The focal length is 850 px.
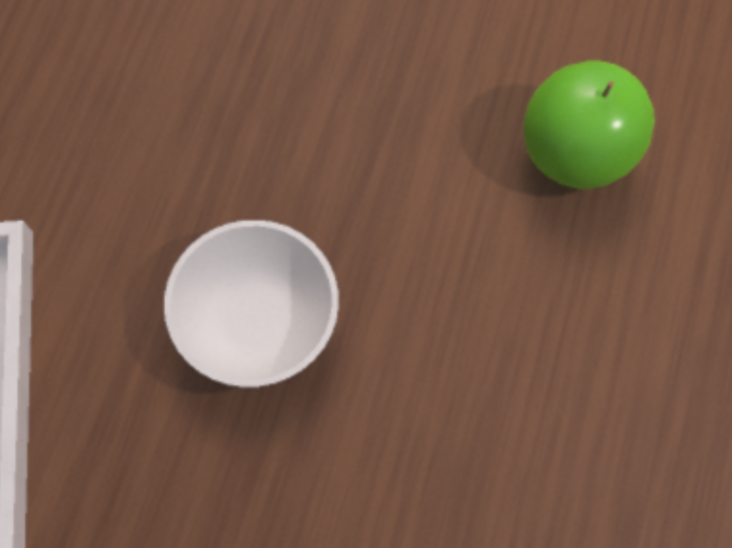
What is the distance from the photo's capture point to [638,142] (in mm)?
420

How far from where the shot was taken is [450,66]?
0.484 metres

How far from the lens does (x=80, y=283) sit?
436mm

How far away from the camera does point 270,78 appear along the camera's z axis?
1.570 ft

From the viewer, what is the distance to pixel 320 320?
41.6 centimetres

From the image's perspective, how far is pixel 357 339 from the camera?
430 millimetres

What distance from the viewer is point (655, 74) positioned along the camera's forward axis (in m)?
0.486

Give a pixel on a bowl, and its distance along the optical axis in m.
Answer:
(250,303), 0.431 m

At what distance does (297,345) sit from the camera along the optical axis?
16.52 inches
